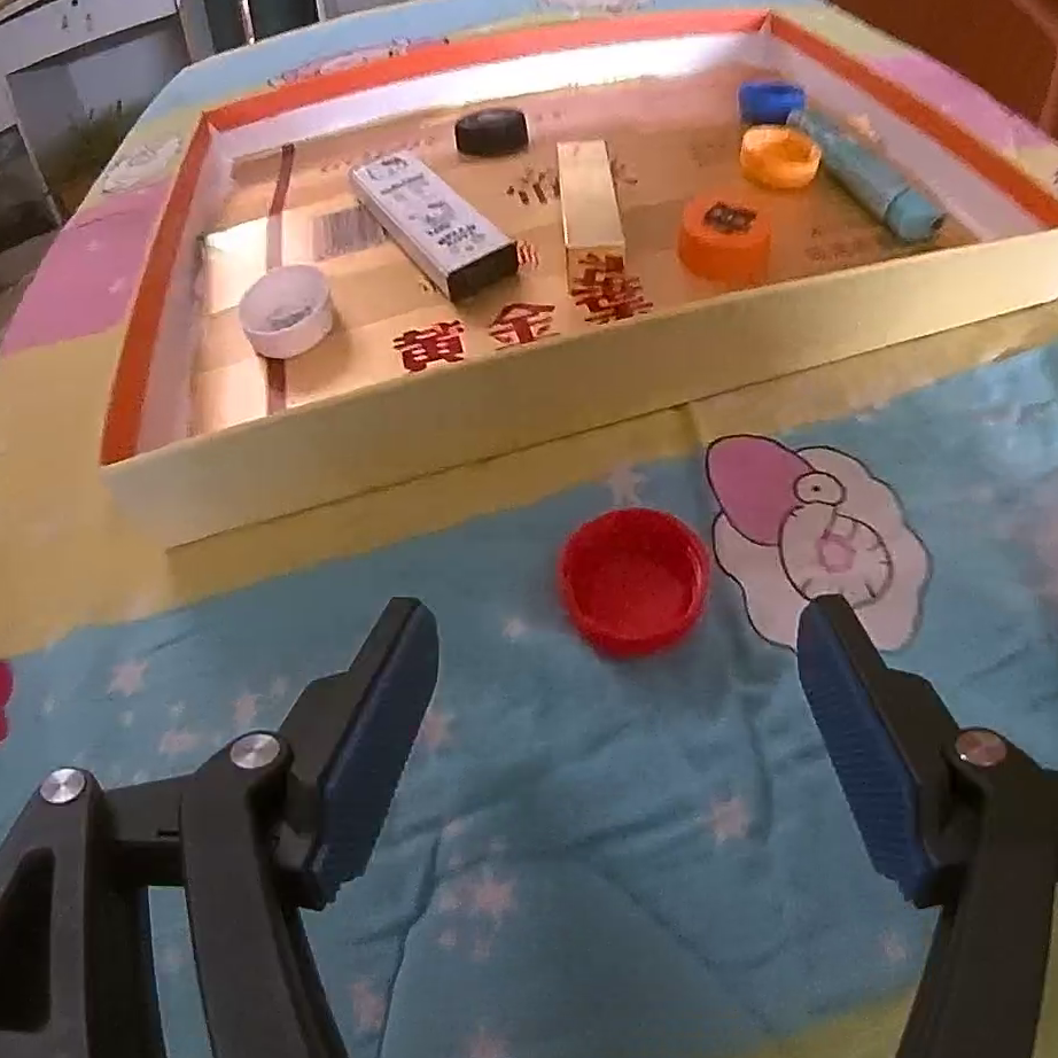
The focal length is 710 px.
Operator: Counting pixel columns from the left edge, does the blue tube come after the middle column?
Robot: yes
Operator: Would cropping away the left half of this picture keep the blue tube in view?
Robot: yes
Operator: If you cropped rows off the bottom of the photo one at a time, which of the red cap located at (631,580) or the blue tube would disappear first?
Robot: the red cap
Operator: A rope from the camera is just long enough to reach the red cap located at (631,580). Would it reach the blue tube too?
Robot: no
